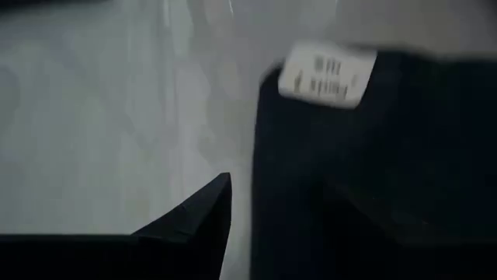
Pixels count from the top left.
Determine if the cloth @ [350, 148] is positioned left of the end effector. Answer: No
